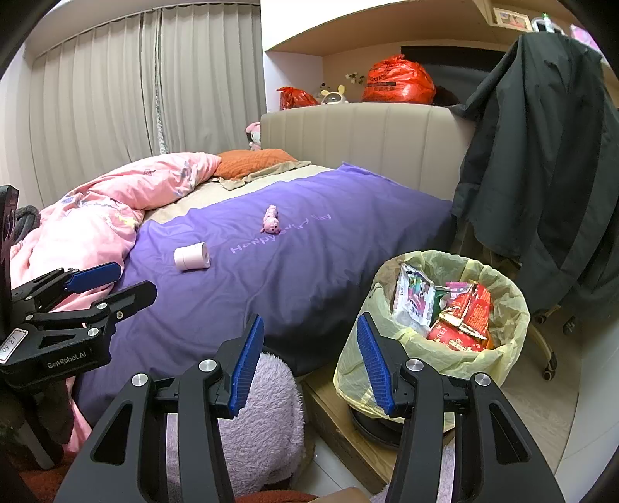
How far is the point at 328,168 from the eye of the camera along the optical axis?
1.110 m

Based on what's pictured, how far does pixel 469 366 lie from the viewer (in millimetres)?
180

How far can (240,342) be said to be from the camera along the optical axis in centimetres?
9.3

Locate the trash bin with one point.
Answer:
(507, 350)

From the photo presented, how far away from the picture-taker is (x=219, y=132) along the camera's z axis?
2.020 meters

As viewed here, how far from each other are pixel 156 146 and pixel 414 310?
2351 mm

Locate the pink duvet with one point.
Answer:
[96,216]

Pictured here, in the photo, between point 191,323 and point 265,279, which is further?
point 265,279

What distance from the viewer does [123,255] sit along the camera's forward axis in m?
0.481

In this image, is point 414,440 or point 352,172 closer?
point 414,440

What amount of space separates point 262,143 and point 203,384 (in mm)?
1821

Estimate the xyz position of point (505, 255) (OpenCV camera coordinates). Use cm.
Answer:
(51.6, -1.0, 47.9)

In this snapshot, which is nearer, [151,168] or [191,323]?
[191,323]

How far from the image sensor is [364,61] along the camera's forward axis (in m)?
1.270

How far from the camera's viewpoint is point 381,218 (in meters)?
0.582

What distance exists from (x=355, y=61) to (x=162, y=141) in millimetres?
1791

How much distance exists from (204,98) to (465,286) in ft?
8.173

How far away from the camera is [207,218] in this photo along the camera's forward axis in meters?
0.672

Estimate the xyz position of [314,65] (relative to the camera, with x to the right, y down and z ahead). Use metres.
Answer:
(0.035, -1.659, 1.546)
